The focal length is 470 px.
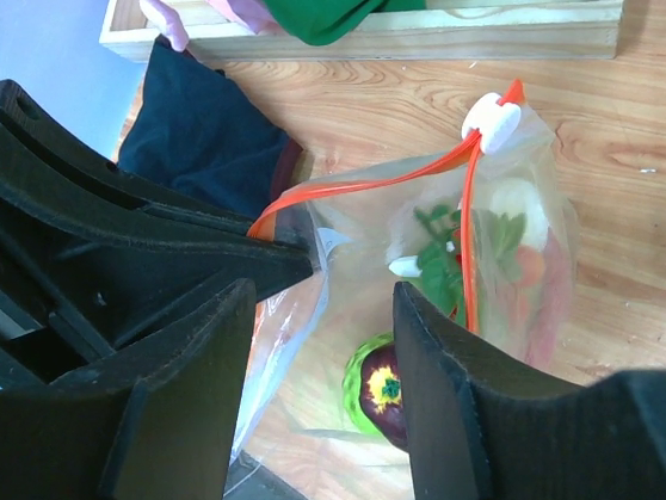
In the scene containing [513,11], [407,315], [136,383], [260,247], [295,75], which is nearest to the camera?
[136,383]

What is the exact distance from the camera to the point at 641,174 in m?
0.330

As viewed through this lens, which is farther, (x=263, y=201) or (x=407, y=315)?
(x=263, y=201)

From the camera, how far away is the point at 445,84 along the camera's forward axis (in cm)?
41.0

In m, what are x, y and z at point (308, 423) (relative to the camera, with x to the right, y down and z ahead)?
(-0.022, 0.156, 0.425)

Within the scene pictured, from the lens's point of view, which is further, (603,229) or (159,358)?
(603,229)

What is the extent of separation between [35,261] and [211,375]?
2.68 inches

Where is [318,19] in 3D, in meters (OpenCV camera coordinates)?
(-0.012, -0.183, 0.361)

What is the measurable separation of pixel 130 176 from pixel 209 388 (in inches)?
3.81

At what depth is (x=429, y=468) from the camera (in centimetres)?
9.4

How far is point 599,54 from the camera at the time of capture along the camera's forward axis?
0.347 m

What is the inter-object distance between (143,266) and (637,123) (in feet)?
1.165

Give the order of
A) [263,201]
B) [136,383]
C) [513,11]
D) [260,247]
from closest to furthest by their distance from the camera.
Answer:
[136,383] → [260,247] → [513,11] → [263,201]

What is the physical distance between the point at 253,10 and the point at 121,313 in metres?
0.289

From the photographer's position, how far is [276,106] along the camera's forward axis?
19.47 inches

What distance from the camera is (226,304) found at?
121mm

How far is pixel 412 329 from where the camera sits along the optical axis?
112 millimetres

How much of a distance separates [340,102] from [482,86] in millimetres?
138

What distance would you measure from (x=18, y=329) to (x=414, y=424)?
11.3cm

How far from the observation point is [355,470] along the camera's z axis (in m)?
0.400

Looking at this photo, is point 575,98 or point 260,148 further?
point 260,148

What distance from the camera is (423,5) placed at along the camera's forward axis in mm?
410

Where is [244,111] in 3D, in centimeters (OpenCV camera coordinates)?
(-8.7, -13.6, 45.3)
